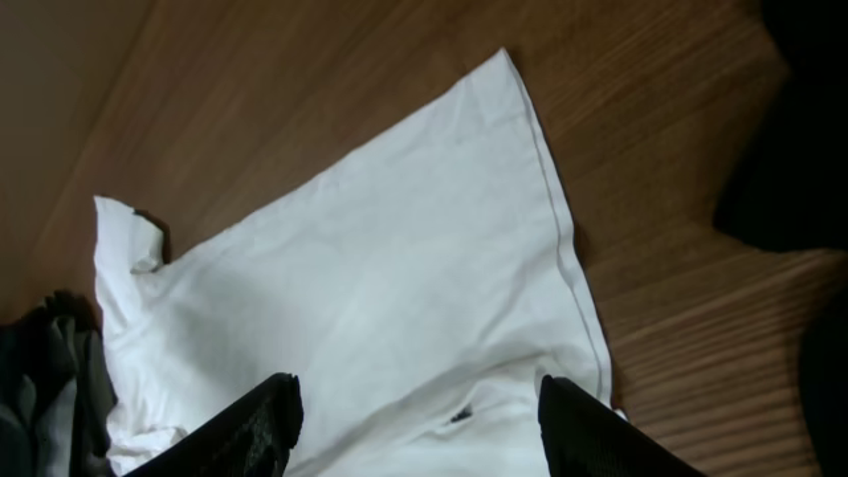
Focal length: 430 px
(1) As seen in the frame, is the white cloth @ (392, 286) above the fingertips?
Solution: Yes
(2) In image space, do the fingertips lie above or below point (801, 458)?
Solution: Above
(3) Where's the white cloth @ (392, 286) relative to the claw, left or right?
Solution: Left
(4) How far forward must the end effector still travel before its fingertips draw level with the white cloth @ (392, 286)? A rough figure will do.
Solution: 21 centimeters
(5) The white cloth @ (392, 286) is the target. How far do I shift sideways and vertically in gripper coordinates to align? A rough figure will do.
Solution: Left: 2 centimeters and down: 10 centimeters
